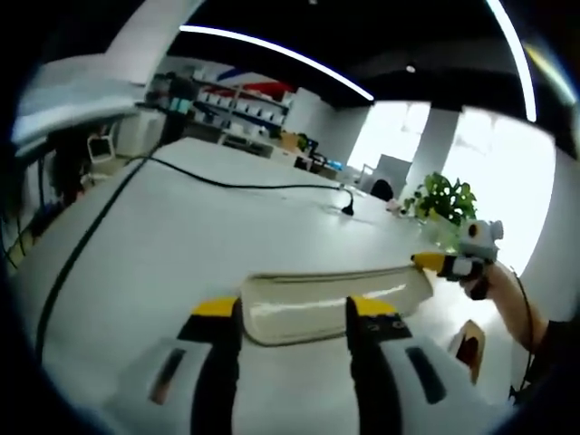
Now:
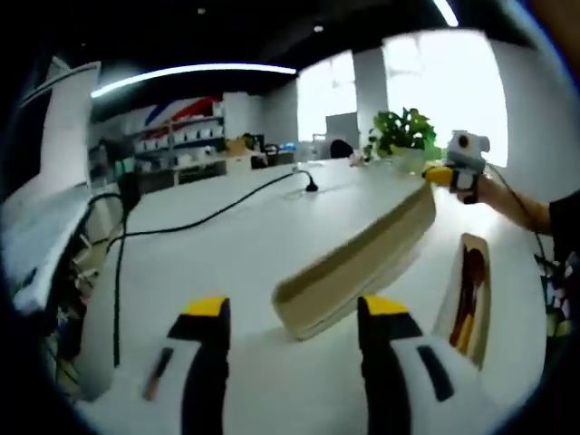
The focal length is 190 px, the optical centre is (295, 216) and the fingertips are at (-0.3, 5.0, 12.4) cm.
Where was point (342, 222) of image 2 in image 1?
[354, 255]
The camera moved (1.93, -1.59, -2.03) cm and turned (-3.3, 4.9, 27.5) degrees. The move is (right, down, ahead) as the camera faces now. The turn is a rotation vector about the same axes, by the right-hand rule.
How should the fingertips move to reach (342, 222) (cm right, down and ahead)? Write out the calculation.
Match in image 1: (354, 255)
Lens distortion: too large to triangulate
Depth ≈ 32.9 cm
Right of the camera = (x - centre x) · depth / focal length = (342 - 295) · 32.9 / 190 = 8.1 cm
Down from the camera = (y - centre y) · depth / focal length = (222 - 216) · 32.9 / 190 = 1.0 cm
From the fingertips = (right, down, depth) - fingertips = (8.1, 1.0, 32.9) - (-0.3, 5.0, 12.4) = (8.4, -4.0, 20.5) cm
If I closed now, would that point be between the fingertips? no
